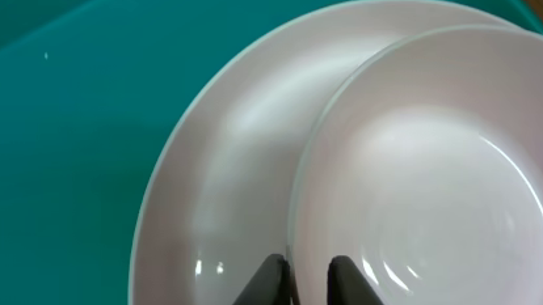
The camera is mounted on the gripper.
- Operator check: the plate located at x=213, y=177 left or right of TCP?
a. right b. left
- b
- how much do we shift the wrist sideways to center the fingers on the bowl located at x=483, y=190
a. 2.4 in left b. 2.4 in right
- b
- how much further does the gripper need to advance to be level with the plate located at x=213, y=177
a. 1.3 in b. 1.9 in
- b
